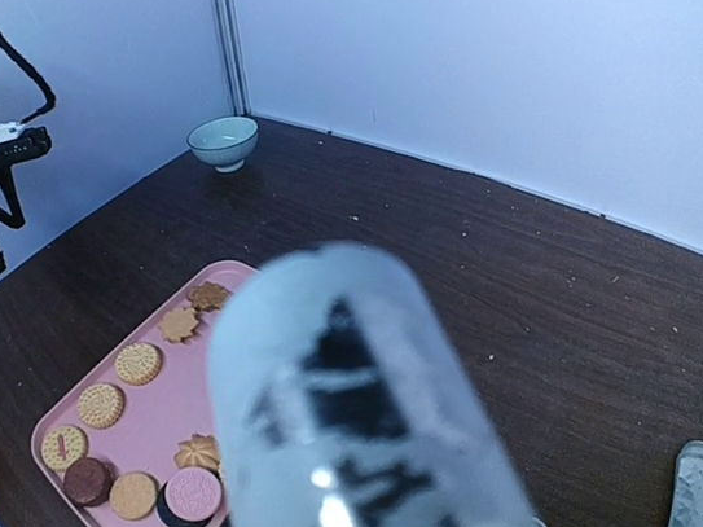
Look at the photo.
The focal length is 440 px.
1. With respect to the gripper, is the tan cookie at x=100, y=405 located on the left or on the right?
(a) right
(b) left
(b) left
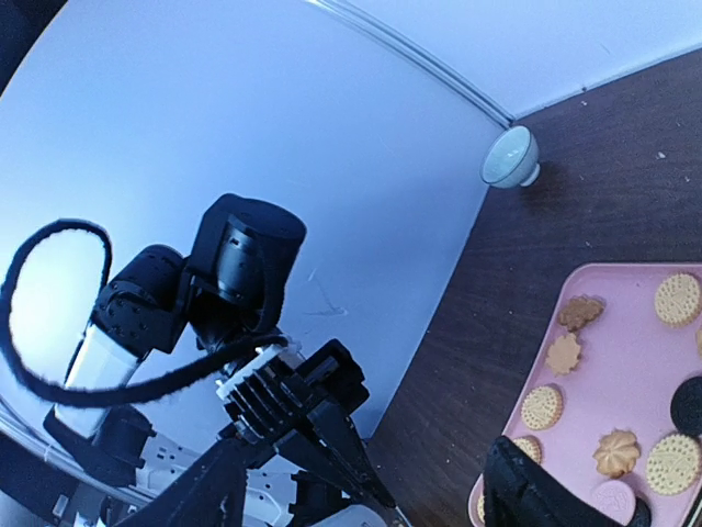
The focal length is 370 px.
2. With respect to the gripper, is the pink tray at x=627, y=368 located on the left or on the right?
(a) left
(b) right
(b) right
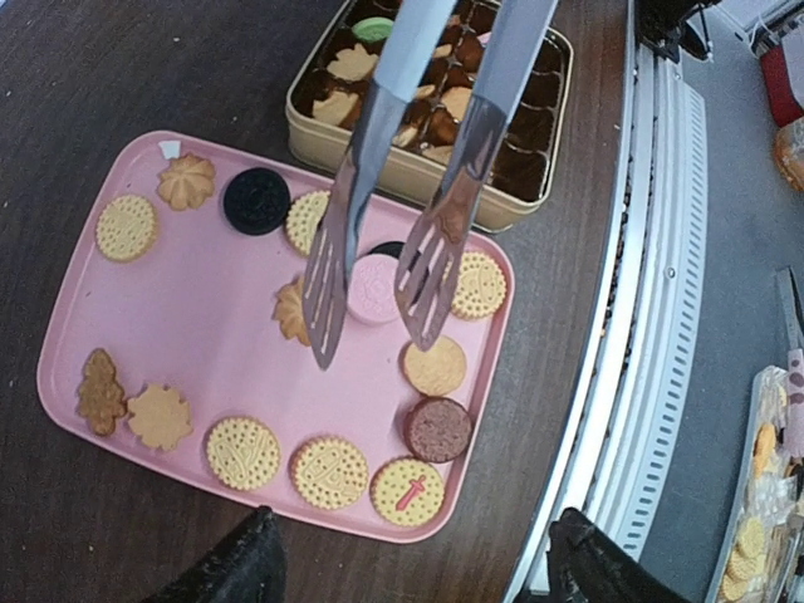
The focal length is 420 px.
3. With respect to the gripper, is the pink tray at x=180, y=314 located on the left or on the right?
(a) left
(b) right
(a) left
